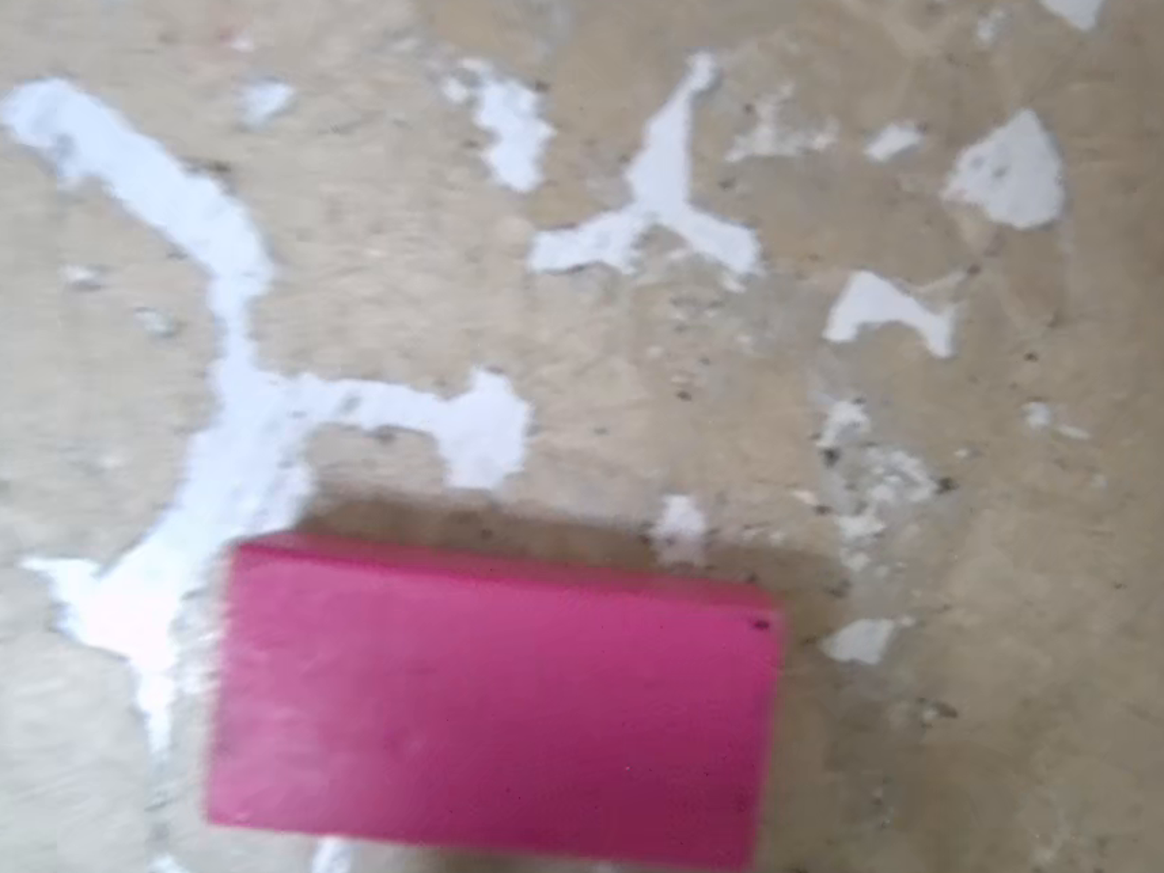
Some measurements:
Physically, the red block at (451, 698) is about 6 cm in length.
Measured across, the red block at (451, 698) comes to 3 cm.
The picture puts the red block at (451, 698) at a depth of 10 cm.
